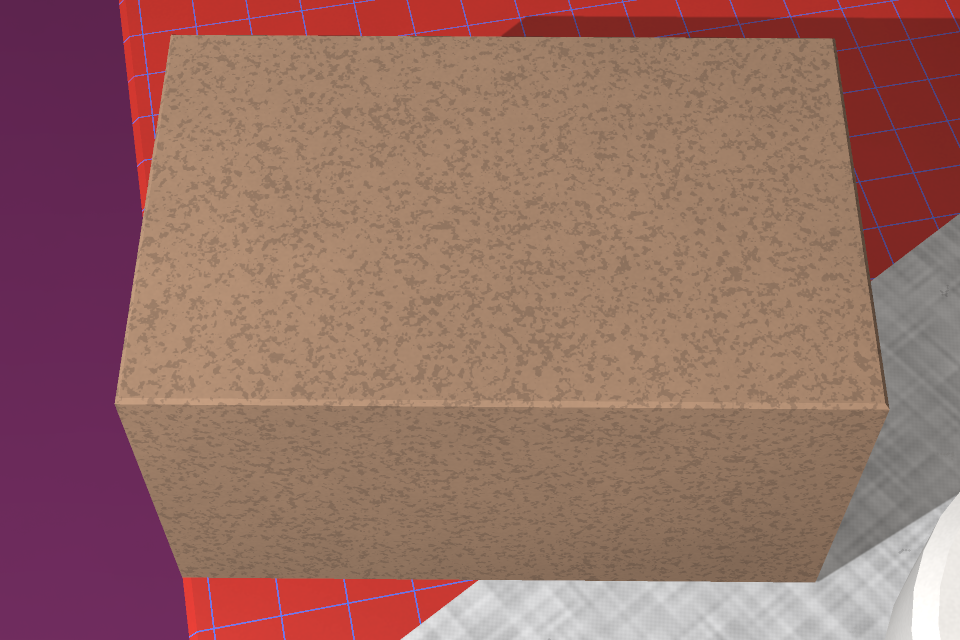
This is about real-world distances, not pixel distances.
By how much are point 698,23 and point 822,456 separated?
170 mm

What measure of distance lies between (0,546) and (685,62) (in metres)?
0.810

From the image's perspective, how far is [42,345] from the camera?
1104 millimetres

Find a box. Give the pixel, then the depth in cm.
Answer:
(502, 309), 28.6 cm

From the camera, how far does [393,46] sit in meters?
0.320

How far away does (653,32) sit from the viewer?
42.3cm

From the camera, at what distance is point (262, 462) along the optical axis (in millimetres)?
294

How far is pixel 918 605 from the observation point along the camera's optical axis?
0.302 metres

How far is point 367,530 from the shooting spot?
0.318m

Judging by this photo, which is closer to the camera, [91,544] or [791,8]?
[791,8]

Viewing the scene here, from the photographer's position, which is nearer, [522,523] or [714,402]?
[714,402]

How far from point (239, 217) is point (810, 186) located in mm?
107

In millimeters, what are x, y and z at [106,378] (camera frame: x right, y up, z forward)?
(-254, -40, 1090)

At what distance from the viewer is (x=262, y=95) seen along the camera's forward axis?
313mm

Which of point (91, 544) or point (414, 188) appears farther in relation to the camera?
point (91, 544)

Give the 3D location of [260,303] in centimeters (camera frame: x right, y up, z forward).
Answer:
(-3.9, 0.3, 28.7)

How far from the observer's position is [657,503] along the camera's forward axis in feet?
1.006

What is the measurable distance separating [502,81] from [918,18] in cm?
16.1
